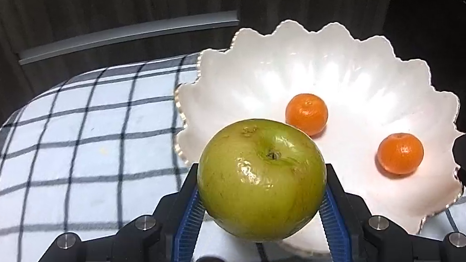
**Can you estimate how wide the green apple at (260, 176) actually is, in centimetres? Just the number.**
4.4

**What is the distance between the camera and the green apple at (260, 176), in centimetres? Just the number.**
8.3

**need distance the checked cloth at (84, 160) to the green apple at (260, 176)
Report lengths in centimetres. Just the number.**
26.5

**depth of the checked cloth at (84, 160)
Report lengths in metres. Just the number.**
0.258

